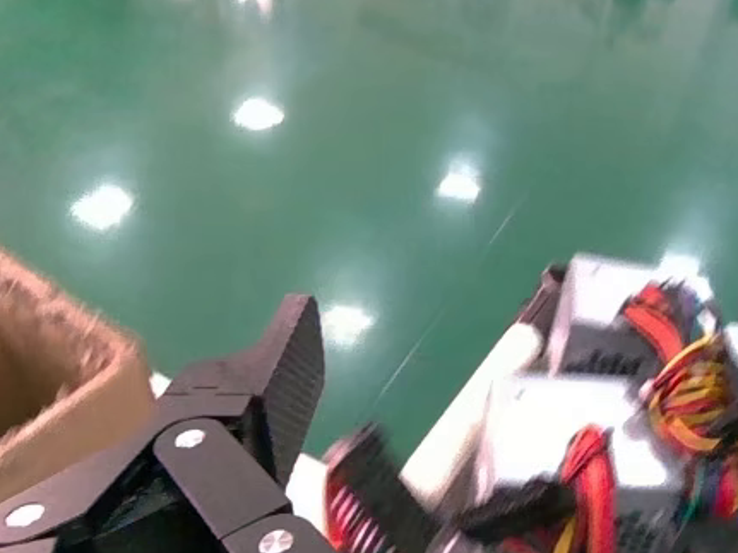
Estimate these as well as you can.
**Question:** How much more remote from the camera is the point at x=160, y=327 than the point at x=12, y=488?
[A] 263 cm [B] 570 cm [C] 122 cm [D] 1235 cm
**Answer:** [C] 122 cm

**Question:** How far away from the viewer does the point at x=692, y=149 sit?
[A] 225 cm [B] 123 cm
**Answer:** [A] 225 cm

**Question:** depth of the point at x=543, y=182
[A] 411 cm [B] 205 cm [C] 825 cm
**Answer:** [B] 205 cm

